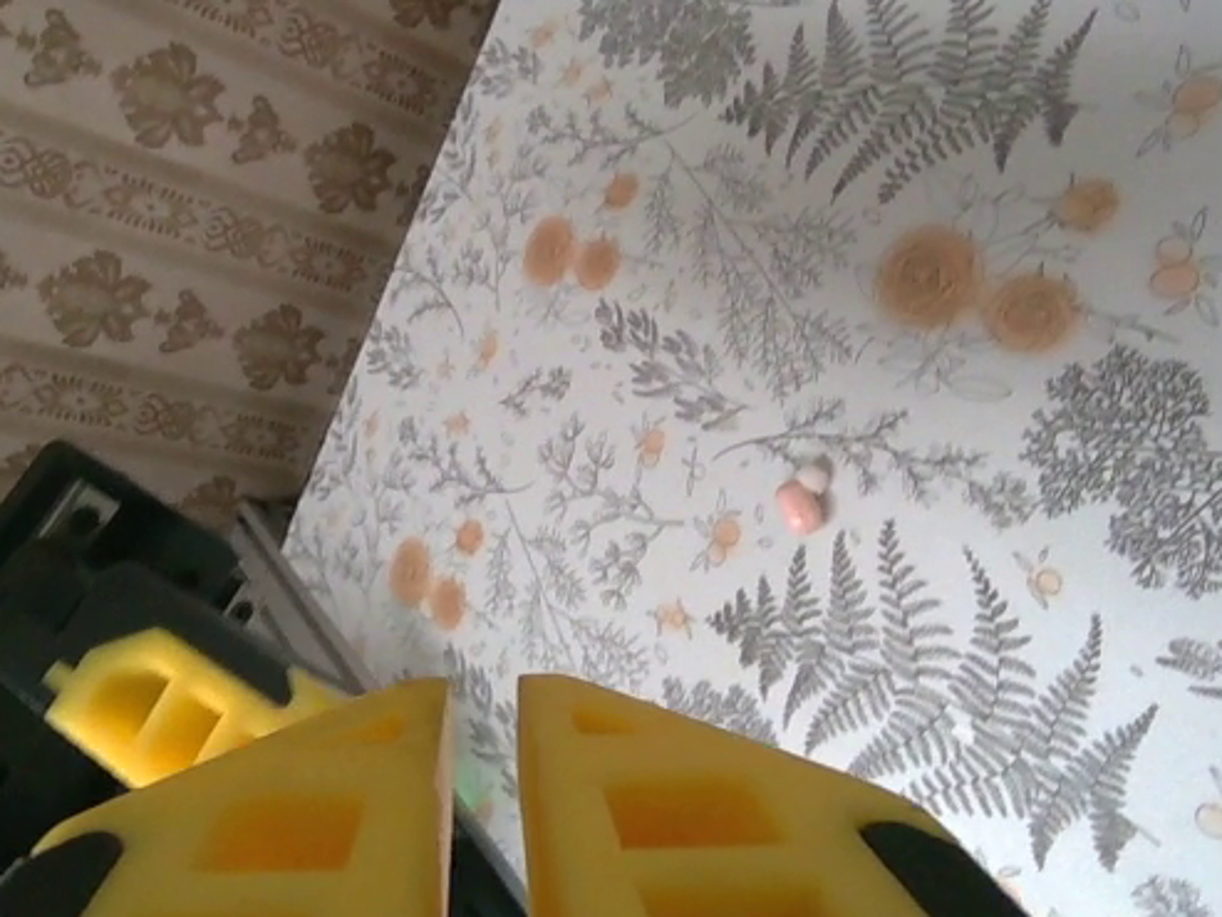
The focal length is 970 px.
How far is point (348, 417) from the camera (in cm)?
66.0
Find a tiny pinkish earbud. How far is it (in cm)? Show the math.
Position in the image: (799, 499)
Edges: (803, 467), (803, 534)
Size in the image = 534 - 467 = 67 px
Physical size ~ 2.6 cm
Depth = focal length * physical size / size in the image = 970 * 2.6 / 67 = 37.6 cm
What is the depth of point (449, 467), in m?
0.561
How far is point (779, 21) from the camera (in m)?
0.445
